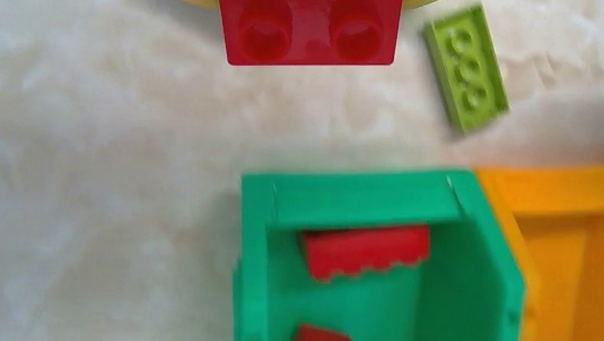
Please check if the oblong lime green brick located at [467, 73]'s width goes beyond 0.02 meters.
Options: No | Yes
Yes
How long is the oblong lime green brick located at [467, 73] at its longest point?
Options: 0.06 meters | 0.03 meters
0.06 meters
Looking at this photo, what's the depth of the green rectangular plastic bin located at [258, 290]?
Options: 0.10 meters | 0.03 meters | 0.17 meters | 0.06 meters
0.17 meters
